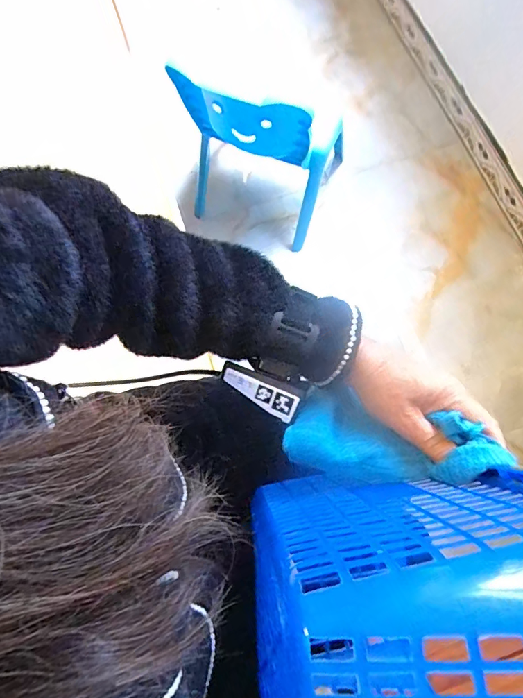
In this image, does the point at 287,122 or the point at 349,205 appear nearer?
the point at 287,122

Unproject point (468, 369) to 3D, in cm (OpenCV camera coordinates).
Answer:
(53.6, 5.3, 108.2)

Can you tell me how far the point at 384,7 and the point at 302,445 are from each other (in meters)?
1.746

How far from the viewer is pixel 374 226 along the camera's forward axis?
1.240 m

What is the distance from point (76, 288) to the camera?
0.225 metres

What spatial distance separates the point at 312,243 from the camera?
1217mm

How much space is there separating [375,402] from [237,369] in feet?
0.357

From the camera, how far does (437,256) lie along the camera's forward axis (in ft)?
3.898

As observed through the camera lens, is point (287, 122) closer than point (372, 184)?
Yes

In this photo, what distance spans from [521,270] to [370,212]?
0.441m

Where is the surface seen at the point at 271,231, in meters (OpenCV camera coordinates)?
(0.030, -0.350, 1.244)

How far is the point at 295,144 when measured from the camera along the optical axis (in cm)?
87.9

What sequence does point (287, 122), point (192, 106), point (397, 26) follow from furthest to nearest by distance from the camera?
1. point (397, 26)
2. point (192, 106)
3. point (287, 122)

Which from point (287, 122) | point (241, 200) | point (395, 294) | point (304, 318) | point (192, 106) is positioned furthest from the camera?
point (241, 200)

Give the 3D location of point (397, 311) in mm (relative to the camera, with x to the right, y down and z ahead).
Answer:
(369, -103, 1136)

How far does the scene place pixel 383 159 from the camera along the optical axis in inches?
49.72

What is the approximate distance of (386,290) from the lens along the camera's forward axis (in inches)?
45.97

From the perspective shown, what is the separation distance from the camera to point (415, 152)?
4.121 feet

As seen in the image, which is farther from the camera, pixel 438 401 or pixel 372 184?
pixel 372 184

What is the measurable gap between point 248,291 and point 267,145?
738 millimetres

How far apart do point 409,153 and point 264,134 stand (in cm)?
59.9

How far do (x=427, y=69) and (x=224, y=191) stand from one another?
2.621 feet

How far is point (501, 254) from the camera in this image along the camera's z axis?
45.00 inches
